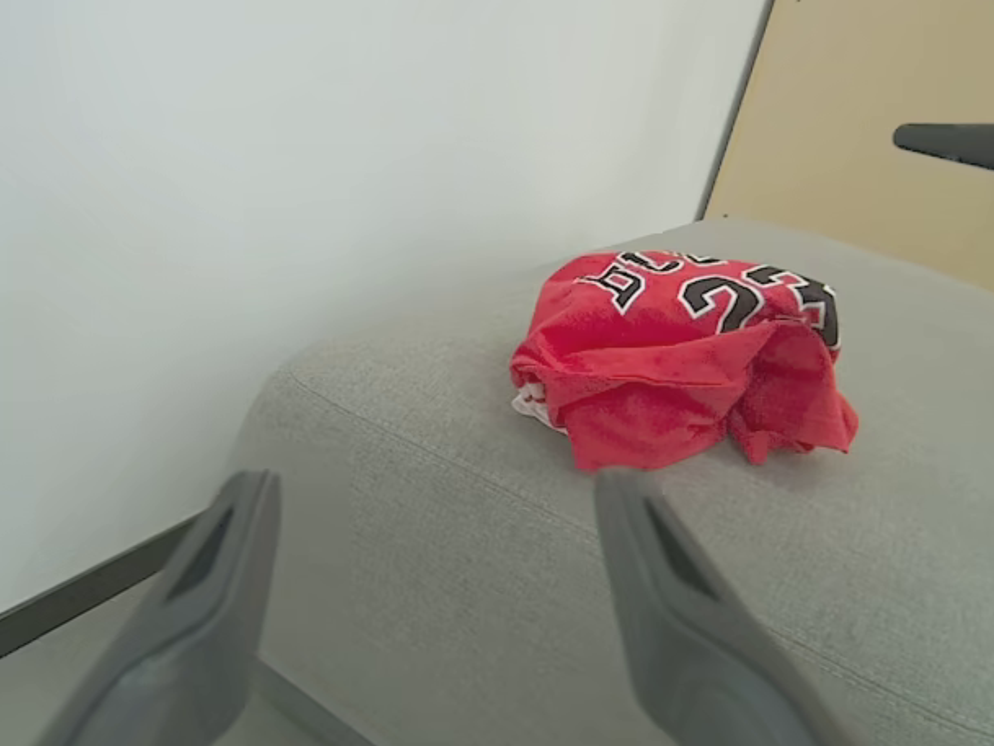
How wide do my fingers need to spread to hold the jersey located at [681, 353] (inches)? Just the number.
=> 4.7
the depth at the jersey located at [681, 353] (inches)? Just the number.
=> 16.7
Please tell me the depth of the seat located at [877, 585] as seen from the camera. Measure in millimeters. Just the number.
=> 406
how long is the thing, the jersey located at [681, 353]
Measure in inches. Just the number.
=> 7.2
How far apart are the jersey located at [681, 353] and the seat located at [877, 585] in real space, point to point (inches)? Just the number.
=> 6.0
